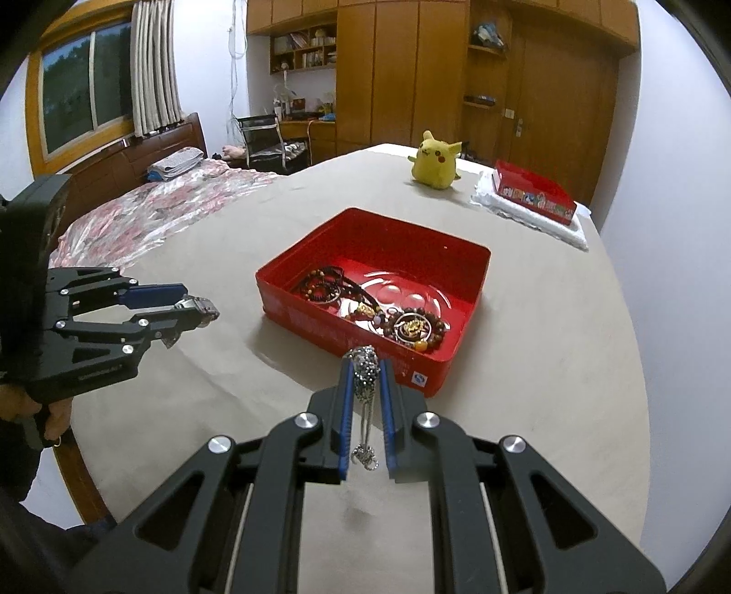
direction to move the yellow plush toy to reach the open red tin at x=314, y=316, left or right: left
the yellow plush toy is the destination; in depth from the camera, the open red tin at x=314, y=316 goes farther
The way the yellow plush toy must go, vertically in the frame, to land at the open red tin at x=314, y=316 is down.
